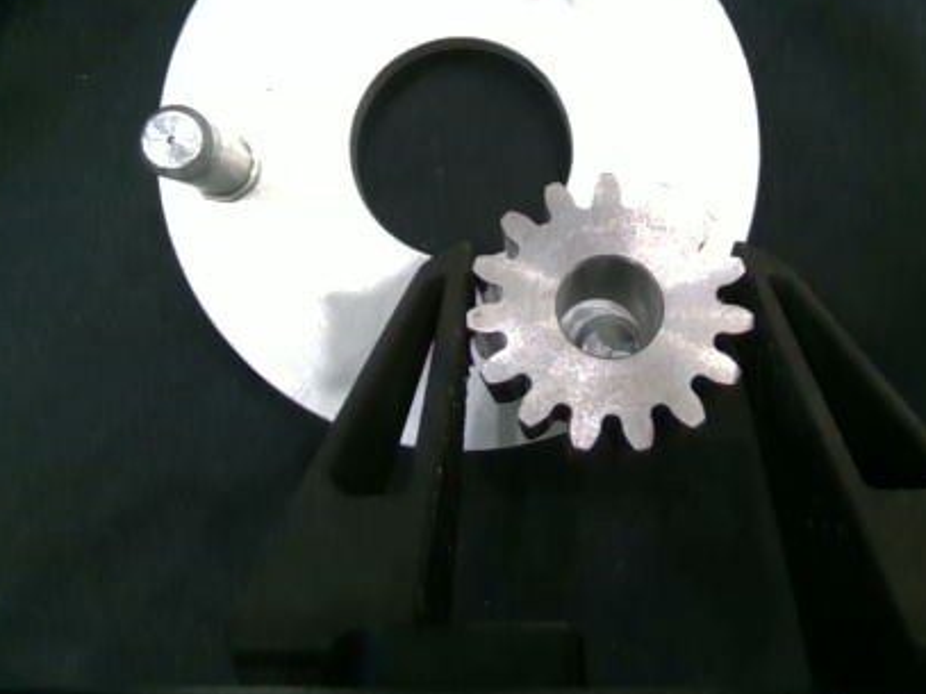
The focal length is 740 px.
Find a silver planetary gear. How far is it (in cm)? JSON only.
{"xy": [599, 319], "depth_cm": 11.2}
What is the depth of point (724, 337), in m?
0.104
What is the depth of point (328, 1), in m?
0.166
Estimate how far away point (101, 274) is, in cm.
17.3
